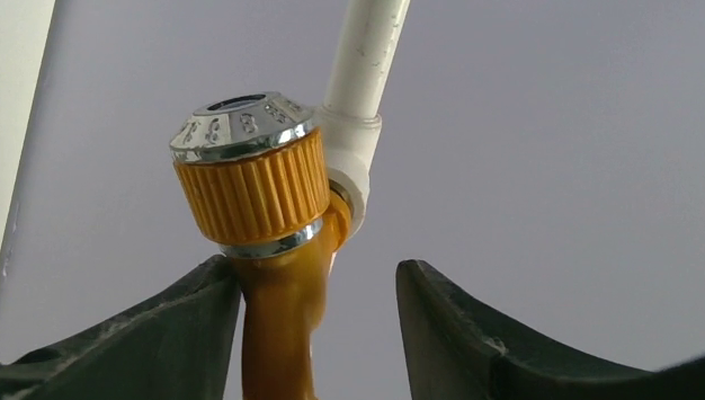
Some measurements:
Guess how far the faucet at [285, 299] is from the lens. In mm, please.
127 millimetres
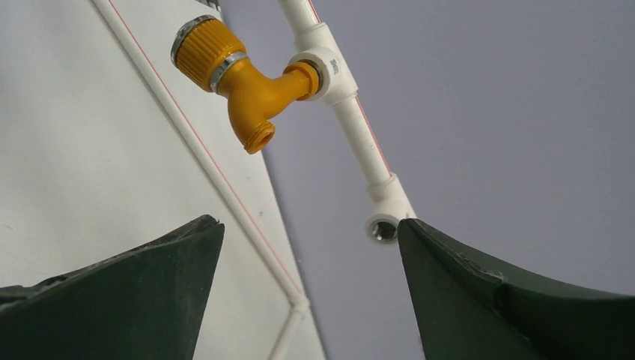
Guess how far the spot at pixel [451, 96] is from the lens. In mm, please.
593 millimetres
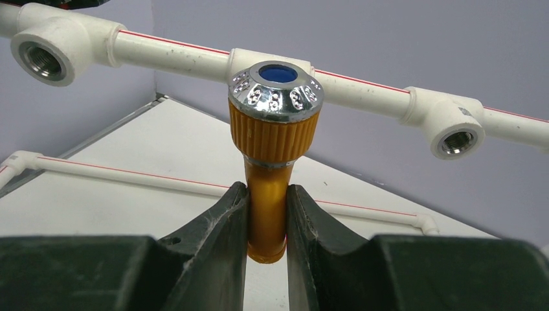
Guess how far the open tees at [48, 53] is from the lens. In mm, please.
185 millimetres
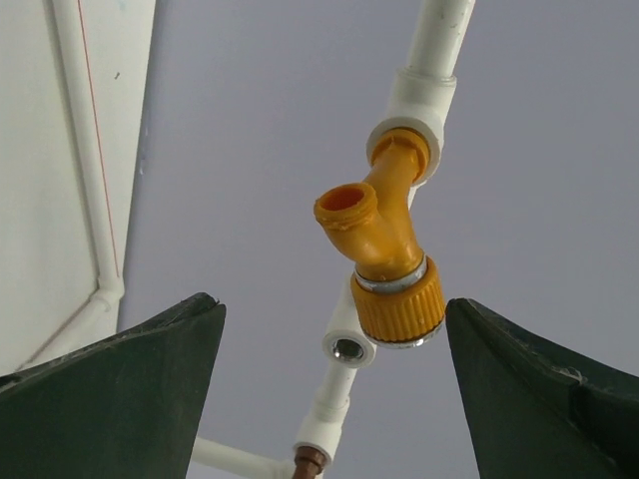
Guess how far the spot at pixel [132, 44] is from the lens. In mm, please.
567 millimetres
